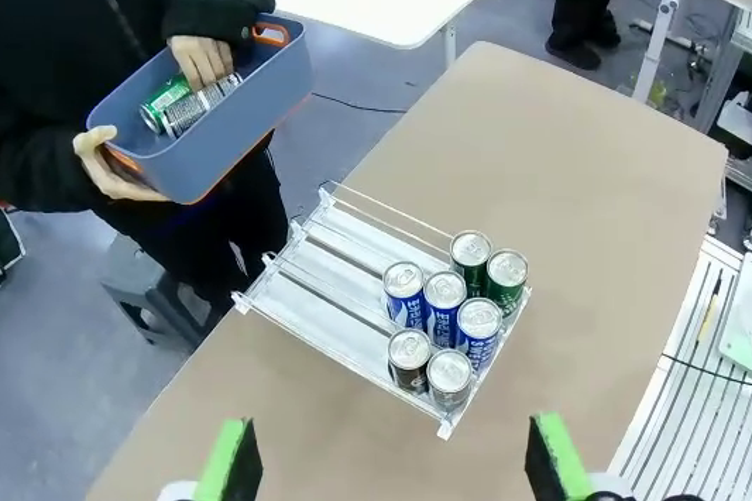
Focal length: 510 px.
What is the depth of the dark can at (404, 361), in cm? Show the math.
Real size ≈ 4.7 cm
Opposite edges: (388, 361), (429, 361)
Apparent size = 429 − 388 = 41 px
Depth = focal length × real size / apparent size = 510 × 4.7 / 41 = 58.5 cm
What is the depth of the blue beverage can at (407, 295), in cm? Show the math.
Real size ≈ 4.2 cm
Opposite edges: (387, 296), (423, 295)
Apparent size = √((423 − 387)² + (296 − 295)²) = 36 px
Depth = focal length × real size / apparent size = 510 × 4.2 / 36 = 59.5 cm
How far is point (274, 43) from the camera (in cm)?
65.0
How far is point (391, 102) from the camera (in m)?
2.250
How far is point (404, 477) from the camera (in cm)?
62.9
